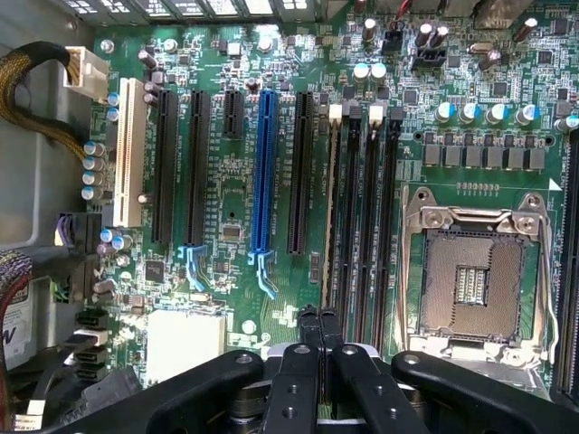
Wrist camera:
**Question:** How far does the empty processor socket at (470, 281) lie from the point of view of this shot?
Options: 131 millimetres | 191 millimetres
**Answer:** 191 millimetres

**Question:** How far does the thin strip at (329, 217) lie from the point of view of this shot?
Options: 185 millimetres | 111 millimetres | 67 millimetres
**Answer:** 185 millimetres

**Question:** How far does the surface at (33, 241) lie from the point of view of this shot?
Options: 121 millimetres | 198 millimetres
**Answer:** 198 millimetres

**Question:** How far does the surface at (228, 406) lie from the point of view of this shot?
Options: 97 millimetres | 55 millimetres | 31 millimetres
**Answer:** 97 millimetres

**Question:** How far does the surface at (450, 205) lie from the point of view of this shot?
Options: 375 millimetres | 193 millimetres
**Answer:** 193 millimetres

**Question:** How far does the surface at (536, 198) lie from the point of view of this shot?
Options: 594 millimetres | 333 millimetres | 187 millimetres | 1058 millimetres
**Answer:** 187 millimetres

